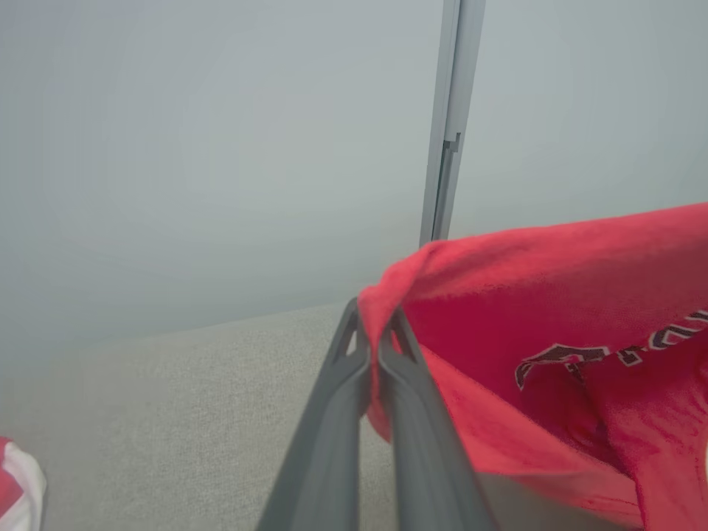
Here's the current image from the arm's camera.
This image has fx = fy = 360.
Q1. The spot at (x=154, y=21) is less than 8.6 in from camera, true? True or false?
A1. False

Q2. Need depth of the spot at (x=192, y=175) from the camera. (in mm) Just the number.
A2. 551

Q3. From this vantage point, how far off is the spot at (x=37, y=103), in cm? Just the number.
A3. 45.2

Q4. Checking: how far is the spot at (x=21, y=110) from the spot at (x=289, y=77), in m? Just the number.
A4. 0.329

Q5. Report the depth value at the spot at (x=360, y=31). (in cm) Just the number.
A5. 51.9

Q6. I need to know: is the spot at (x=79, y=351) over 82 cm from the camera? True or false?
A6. False

